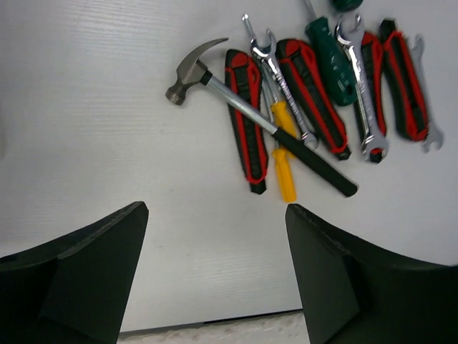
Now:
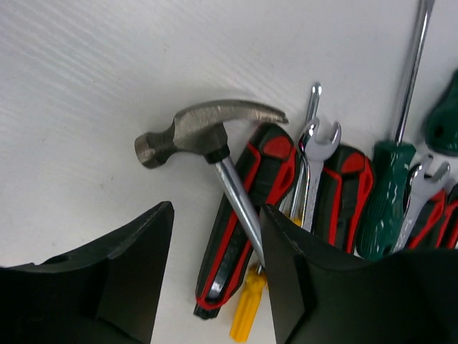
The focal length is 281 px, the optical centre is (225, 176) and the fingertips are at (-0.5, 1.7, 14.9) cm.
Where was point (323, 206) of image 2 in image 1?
[290, 83]
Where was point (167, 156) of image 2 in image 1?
[184, 93]
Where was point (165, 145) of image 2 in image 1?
[180, 87]
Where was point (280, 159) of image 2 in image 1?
[243, 66]
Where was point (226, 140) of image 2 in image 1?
[206, 68]
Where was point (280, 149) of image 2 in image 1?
[241, 60]
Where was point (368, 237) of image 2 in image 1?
[336, 91]
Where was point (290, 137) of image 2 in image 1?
[243, 51]
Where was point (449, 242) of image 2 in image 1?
[406, 63]
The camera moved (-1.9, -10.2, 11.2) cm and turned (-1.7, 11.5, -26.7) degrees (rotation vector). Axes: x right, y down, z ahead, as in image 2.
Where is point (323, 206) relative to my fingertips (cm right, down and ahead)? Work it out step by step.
In image 1: (290, 83)
Lens distortion: small
Corrected for the turn = (290, 83) rotated by (1.7, -11.5, 26.7) degrees = (270, 103)
Disparity in y = 103 - 206 = -103 px
Pixels from centre = 103 - 176 = -73 px
Depth = (focal length * move down - pixels from centre * move ahead) / disparity = (281 * (-10.2) - (-73) * 11.2) / (-103) = (-2866.2 - (-817.6)) / (-103) = -2048.6 / (-103) = 19.9 cm
Right of the camera = (x - centre x) * depth / focal length = (323 - 225) * 19.9 / 281 = 6.9 cm
Down from the camera = (y - centre y) * depth / focal length = (206 - 176) * 19.9 / 281 = 2.1 cm
Offset = (right, down, depth) - fingertips = (6.9, 2.1, 19.9) - (-0.5, 1.7, 14.9) = (7.4, 0.4, 5.0) cm
Would closing now pinch that exact spot? no
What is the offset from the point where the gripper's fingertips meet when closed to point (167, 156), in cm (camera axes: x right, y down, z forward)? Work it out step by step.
In image 1: (184, 93)
Lens distortion: small
Corrected for the turn = (184, 93) rotated by (1.7, -11.5, 26.7) degrees = (172, 58)
Disparity in y = 58 - 156 = -98 px
Pixels from centre = 58 - 176 = -118 px
Depth = (focal length * move down - pixels from centre * move ahead) / disparity = (281 * (-10.2) - (-118) * 11.2) / (-98) = (-2866.2 - (-1321.6)) / (-98) = -1544.6 / (-98) = 15.8 cm
Right of the camera = (x - centre x) * depth / focal length = (167 - 225) * 15.8 / 281 = -3.3 cm
Down from the camera = (y - centre y) * depth / focal length = (156 - 176) * 15.8 / 281 = -1.1 cm
Offset = (right, down, depth) - fingertips = (-3.3, -1.1, 15.8) - (-0.5, 1.7, 14.9) = (-2.8, -2.8, 0.9) cm
Would closing now pinch that exact spot? no
